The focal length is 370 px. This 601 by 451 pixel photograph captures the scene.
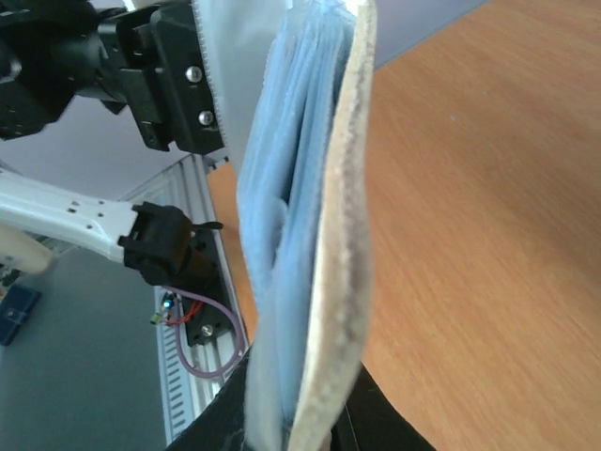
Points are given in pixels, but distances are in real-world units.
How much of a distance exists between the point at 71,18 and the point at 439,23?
28.39 inches

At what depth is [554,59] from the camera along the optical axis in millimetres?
512

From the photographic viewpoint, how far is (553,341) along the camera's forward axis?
0.337 metres

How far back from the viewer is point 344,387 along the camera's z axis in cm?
6.5

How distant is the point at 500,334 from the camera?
14.07 inches

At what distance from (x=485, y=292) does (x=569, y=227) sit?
0.367ft

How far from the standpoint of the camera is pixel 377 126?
586 mm

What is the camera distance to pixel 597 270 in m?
0.353

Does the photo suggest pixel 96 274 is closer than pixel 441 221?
No

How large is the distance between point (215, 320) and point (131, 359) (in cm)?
15.0

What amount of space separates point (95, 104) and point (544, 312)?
715 mm

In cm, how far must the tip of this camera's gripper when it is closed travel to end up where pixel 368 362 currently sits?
33.0

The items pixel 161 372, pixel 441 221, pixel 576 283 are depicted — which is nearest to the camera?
pixel 576 283

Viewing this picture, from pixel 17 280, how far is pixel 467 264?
33.82 inches

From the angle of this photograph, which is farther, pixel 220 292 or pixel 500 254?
pixel 220 292

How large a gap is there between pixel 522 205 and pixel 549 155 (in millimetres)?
78

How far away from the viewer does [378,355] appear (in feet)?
1.294

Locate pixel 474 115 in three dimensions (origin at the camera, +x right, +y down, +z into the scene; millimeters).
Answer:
(250, -152, 518)

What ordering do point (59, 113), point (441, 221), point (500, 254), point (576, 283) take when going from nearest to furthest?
point (59, 113), point (576, 283), point (500, 254), point (441, 221)

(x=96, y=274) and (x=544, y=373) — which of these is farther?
(x=96, y=274)

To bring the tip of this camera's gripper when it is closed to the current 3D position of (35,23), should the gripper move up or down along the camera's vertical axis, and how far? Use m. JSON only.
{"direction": "up", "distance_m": 0.147}

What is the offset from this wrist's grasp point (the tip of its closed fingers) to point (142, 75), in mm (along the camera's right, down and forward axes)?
(-71, -100, 71)

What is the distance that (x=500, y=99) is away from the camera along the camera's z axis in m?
0.515

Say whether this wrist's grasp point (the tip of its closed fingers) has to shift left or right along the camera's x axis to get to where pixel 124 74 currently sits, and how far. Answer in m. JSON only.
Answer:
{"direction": "left", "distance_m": 0.081}

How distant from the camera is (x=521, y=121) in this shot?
480 millimetres

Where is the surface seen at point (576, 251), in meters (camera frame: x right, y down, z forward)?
(0.281, 0.029, 0.369)

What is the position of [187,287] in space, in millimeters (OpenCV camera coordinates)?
(-150, 88, 501)
